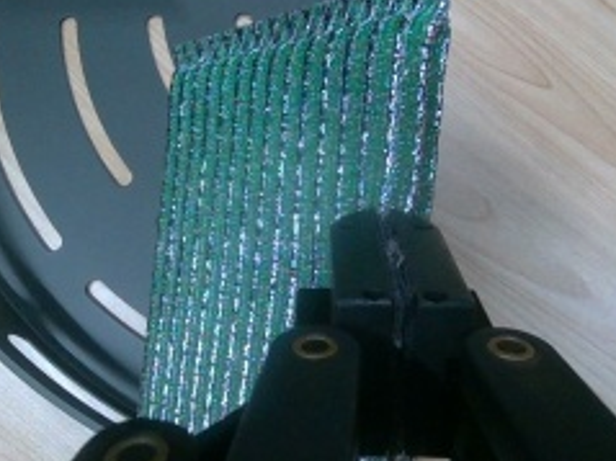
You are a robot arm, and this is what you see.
From where this photo was taken, how far away is pixel (16, 410)? (in mm)

231mm

At what distance from the camera does pixel (382, 186) appear? (in mm)

116mm

Please report the distance between the lens and pixel (369, 359). (in mm)

80mm

Which is the far one, pixel (132, 104) or pixel (434, 351)?

pixel (132, 104)

